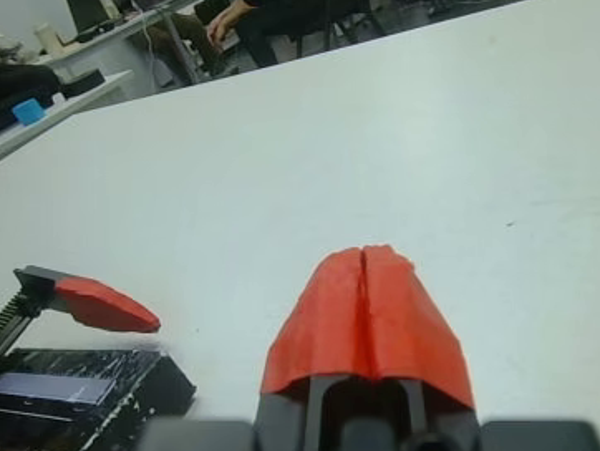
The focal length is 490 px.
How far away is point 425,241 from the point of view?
253 mm

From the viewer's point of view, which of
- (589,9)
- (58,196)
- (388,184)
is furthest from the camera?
(58,196)

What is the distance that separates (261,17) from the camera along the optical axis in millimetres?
2360

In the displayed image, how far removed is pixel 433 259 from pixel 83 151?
2.014 ft

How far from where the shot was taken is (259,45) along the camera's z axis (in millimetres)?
2443

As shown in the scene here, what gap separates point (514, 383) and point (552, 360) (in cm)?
1.6

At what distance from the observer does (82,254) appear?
420mm

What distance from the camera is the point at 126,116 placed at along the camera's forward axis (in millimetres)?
820

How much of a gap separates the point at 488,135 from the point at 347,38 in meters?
2.638

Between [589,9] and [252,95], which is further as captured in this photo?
[252,95]

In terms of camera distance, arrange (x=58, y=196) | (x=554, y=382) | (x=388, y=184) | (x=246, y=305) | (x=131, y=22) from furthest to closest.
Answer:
(x=131, y=22) → (x=58, y=196) → (x=388, y=184) → (x=246, y=305) → (x=554, y=382)

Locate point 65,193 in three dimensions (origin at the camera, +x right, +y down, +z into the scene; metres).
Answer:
(-0.252, -0.031, 0.584)

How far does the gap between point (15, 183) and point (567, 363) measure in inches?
28.75

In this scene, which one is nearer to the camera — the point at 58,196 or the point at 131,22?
the point at 58,196

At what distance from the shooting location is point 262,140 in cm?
49.6

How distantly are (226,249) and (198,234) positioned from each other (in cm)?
4.7

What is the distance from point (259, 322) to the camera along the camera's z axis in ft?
0.814

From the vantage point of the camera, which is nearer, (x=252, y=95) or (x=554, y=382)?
(x=554, y=382)

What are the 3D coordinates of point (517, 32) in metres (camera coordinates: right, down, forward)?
(0.215, -0.189, 0.499)

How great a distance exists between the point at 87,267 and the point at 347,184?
0.205 metres

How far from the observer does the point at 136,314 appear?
0.244 metres

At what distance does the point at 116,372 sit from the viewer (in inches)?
8.21

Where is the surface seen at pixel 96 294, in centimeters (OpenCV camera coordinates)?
(-9.4, 3.3, 24.1)
